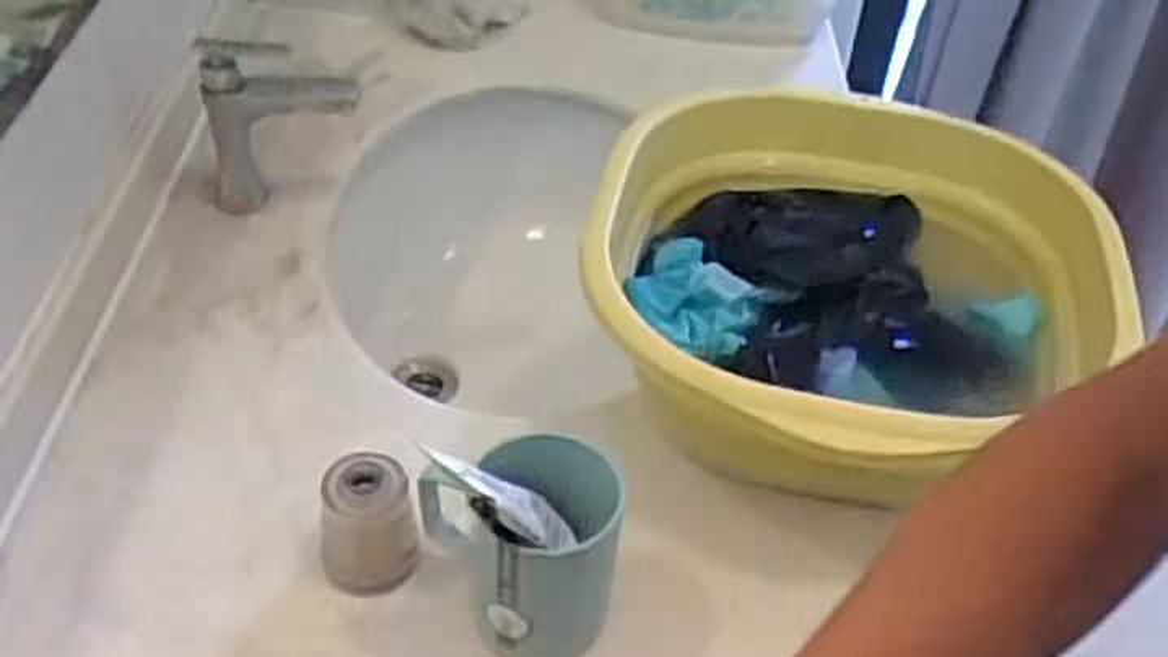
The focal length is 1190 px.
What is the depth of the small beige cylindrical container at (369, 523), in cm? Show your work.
Edges: (369, 451), (369, 595)
Physical span ≈ 8.1 cm
Apparent span = 595 − 451 = 144 px
Distance from the camera = focal length × physical span / apparent span = 1190 × 8.1 / 144 = 66.9 cm
